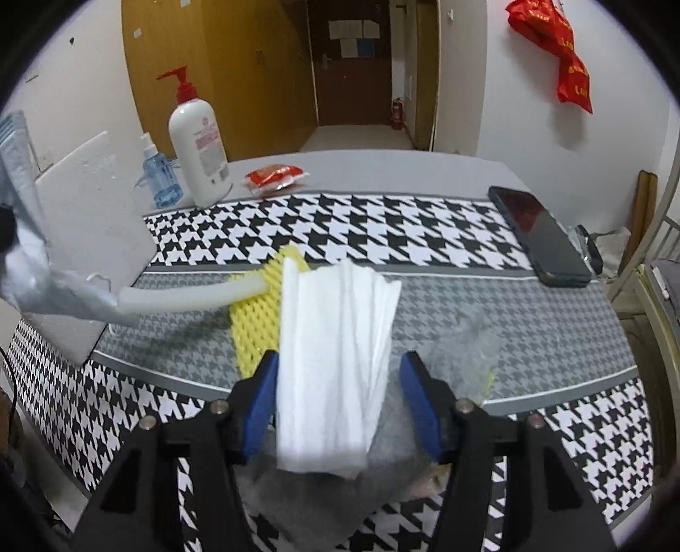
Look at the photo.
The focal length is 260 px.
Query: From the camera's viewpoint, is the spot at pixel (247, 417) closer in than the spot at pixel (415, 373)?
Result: Yes
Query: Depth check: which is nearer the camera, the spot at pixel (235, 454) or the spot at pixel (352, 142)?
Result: spot at pixel (235, 454)
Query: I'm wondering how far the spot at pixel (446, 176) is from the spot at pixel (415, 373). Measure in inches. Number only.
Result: 12.2
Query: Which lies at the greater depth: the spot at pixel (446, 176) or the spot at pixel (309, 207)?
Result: spot at pixel (446, 176)
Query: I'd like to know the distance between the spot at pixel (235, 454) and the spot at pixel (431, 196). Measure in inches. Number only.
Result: 11.8
